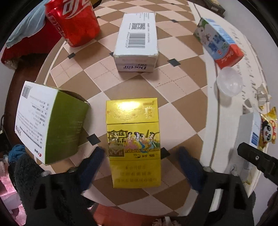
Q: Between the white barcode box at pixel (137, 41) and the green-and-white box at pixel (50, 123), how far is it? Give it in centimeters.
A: 9.9 centimeters
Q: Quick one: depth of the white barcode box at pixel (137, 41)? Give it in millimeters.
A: 81 millimeters
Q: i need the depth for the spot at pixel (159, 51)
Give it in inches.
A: 4.5 inches
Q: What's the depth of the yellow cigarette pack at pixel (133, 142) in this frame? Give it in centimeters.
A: 10.1 centimeters
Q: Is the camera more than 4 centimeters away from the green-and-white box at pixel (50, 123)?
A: yes
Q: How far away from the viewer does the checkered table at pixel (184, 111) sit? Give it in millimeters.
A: 108 millimeters
